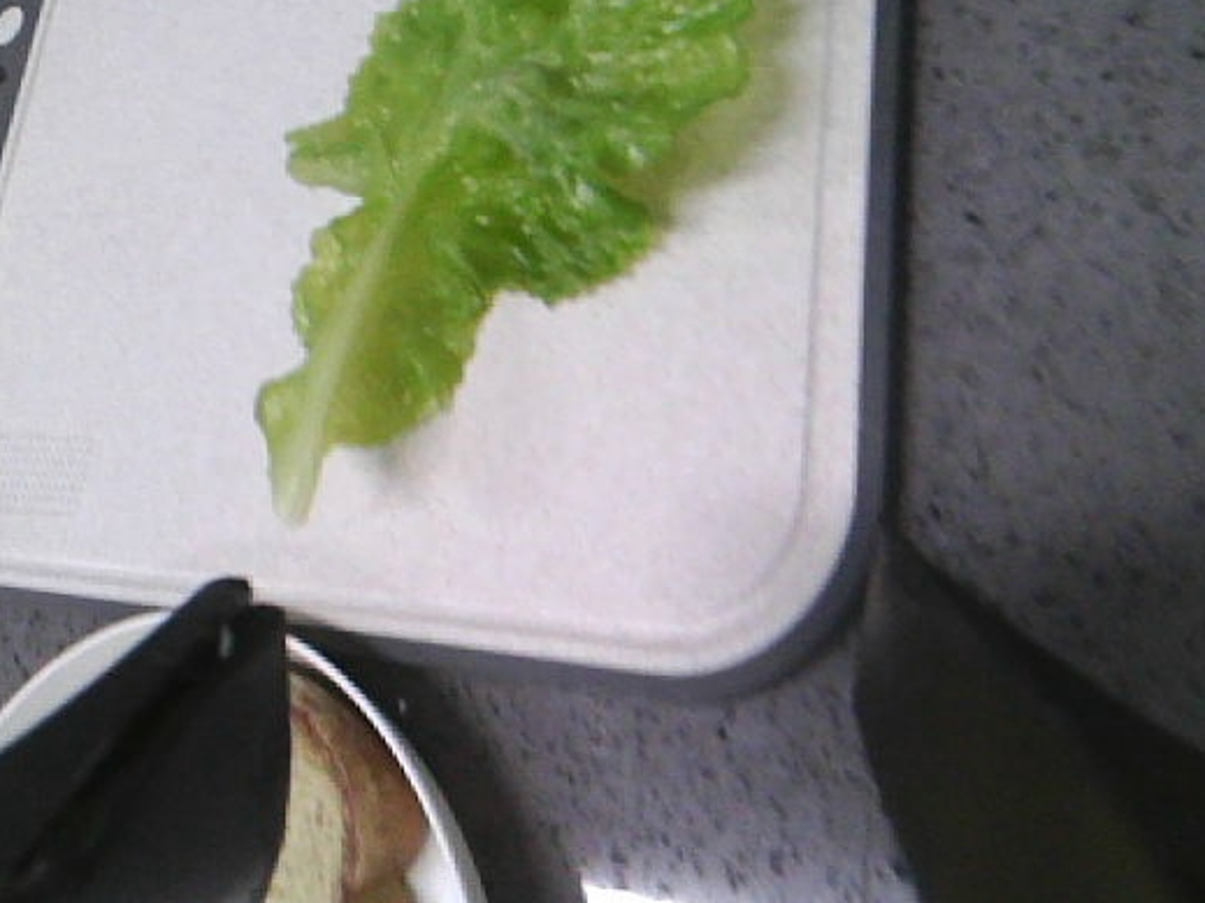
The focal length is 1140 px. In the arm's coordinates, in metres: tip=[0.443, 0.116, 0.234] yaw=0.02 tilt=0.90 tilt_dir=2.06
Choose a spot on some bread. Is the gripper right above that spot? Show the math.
Bread: at (356, 822)
Going straight down, the gripper lands at: (891, 733)
Offset right in the picture ≈ -0.102 m
Offset up in the picture ≈ -0.013 m
Picture right, in the arm's axes = (cos(yaw), sin(yaw)) = (cos(0.02), sin(0.02)) = (1.000, 0.020)
Picture up, in the arm's axes = (-sin(yaw), cos(yaw)) = (-0.020, 1.000)
Move = offset right × picture right + offset up × picture up = -0.102 × (1.000, 0.020) + (-0.013) × (-0.020, 1.000) = (-0.102, -0.015) m
Target = tip + move = (0.443, 0.116) + (-0.102, -0.015) = (0.341, 0.101) m
Length of the move = √((-0.102)² + (-0.015)²) = 0.103 m
Lined up (within 0.02 m)? 0.103 ≥ 0.02, so no
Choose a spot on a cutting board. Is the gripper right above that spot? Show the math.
Cutting board: at (639, 490)
Going straight down, the gripper lands at: (891, 733)
Offset right in the picture ≈ -0.043 m
Offset up in the picture ≈ 0.049 m
Picture right, in the arm's axes = (cos(yaw), sin(yaw)) = (cos(0.02), sin(0.02)) = (1.000, 0.020)
Picture up, in the arm's axes = (-sin(yaw), cos(yaw)) = (-0.020, 1.000)
Move = offset right × picture right + offset up × picture up = -0.043 × (1.000, 0.020) + 0.049 × (-0.020, 1.000) = (-0.044, 0.048) m
Target = tip + move = (0.443, 0.116) + (-0.044, 0.048) = (0.399, 0.164) m
Length of the move = √((-0.044)² + 0.048²) = 0.065 m
Lined up (within 0.02 m)? 0.065 ≥ 0.02, so no
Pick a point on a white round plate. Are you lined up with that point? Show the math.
White round plate: at (444, 876)
Going straight down, the gripper lands at: (891, 733)
Offset right in the picture ≈ -0.090 m
Offset up in the picture ≈ -0.023 m
Picture right, in the arm's axes = (cos(yaw), sin(yaw)) = (cos(0.02), sin(0.02)) = (1.000, 0.020)
Picture up, in the arm's axes = (-sin(yaw), cos(yaw)) = (-0.020, 1.000)
Move = offset right × picture right + offset up × picture up = -0.090 × (1.000, 0.020) + (-0.023) × (-0.020, 1.000) = (-0.090, -0.025) m
Target = tip + move = (0.443, 0.116) + (-0.090, -0.025) = (0.353, 0.091) m
Length of the move = √((-0.090)² + (-0.025)²) = 0.093 m
Lined up (within 0.02 m)? 0.093 ≥ 0.02, so no
